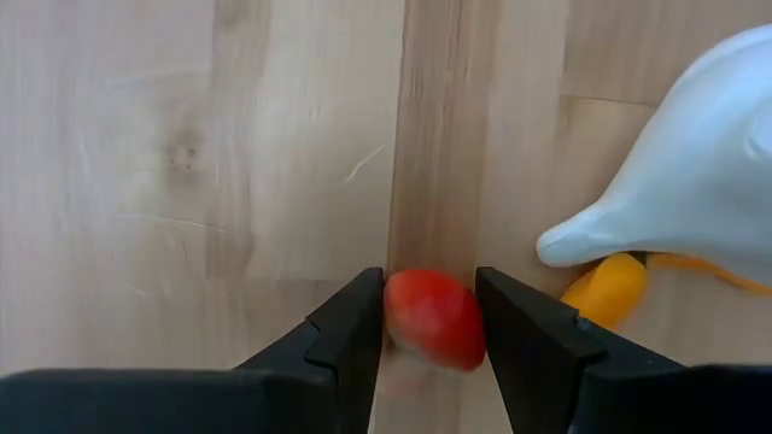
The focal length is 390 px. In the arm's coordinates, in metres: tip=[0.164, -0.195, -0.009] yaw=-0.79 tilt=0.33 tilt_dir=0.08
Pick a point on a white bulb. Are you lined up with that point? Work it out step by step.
White bulb: pixel (688, 169)
Where the gripper would land: (425, 288)
Offset right in the image ≈ 0.047 m
Offset up in the image ≈ 0.032 m
Image right, in the arm's axes = (cos(yaw), sin(yaw)) = (cos(-0.79), sin(-0.79)) = (0.704, -0.710)
Image up, in the arm's axes = (-sin(yaw), cos(yaw)) = (0.710, 0.704)
Move = offset right * image right + offset up * image up = 0.047 * (0.704, -0.710) + 0.032 * (0.710, 0.704) = (0.056, -0.011) m
New position = tip + move = (0.164, -0.195) + (0.056, -0.011) = (0.220, -0.206) m
Length of the move = sqrt(0.056^2 + (-0.011)^2) = 0.057 m
Lined up (within 0.02 m)? 0.057 >= 0.02, so no
